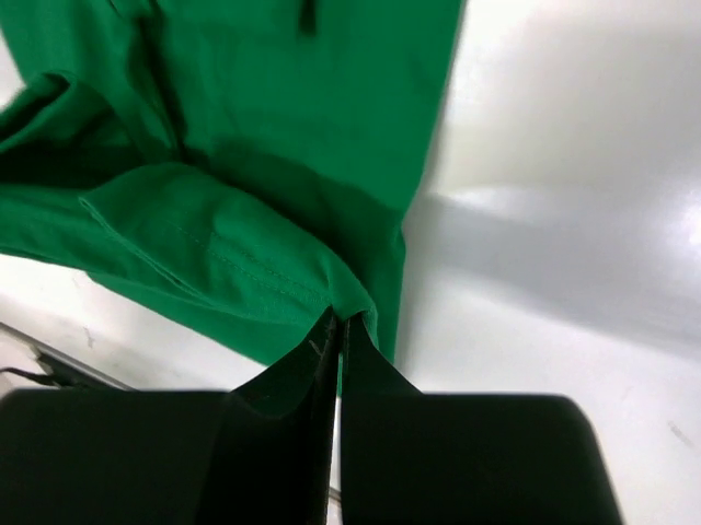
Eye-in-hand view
As far as I can tell, the point at (559, 41) is 12.0 cm from the camera.
From the viewpoint of this photo, the point at (646, 388) is 18.0 cm away.
From where the picture was taken, the point at (298, 280) is about 16.9 cm away.
A string stretched from the point at (559, 41) to the point at (298, 280) would measure 11.8 cm.
